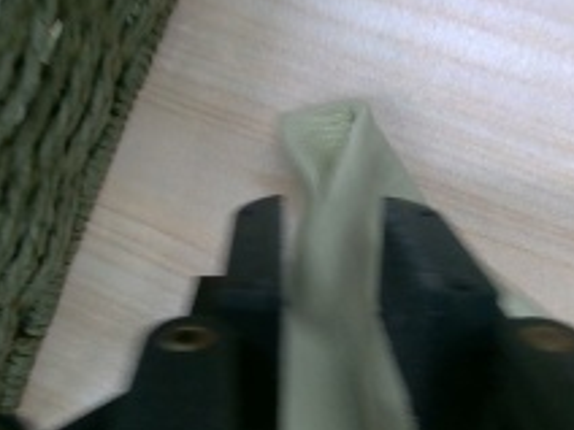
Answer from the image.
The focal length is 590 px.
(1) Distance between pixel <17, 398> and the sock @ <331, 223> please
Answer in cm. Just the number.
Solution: 9.3
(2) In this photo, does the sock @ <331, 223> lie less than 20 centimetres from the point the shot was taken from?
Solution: yes
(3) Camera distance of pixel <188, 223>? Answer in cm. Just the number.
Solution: 14.8
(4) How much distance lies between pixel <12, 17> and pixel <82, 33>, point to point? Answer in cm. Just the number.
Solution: 2.2
